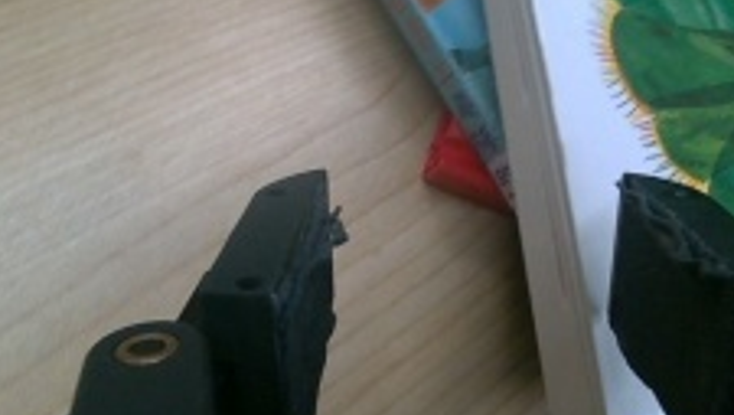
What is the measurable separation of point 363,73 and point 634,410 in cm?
9.3

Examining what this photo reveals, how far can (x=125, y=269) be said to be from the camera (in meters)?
0.13

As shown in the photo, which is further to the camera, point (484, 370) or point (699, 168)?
point (484, 370)

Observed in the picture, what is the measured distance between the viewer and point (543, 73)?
4.93 inches

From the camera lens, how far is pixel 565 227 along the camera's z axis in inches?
4.12

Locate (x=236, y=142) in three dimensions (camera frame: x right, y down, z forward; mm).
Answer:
(-26, -13, 146)

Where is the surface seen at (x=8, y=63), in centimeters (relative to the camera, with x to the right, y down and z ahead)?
(-6.7, -2.7, 13.7)

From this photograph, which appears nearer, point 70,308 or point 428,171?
point 70,308

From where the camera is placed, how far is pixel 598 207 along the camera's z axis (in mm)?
105

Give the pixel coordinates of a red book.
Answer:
[464,161]

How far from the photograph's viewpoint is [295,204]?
0.306 feet

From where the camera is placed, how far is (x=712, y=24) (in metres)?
0.14

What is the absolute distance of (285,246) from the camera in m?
0.08

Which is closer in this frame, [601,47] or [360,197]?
[601,47]

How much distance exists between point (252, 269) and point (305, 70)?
0.09 meters

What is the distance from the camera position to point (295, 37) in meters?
0.15

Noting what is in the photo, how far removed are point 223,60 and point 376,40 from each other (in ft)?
0.11

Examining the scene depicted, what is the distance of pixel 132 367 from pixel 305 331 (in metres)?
0.02
